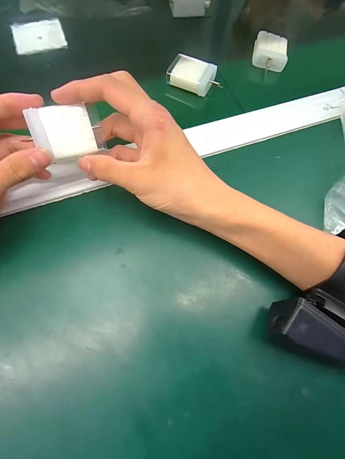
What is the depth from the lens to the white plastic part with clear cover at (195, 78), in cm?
29.5
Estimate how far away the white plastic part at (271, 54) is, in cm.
32.2
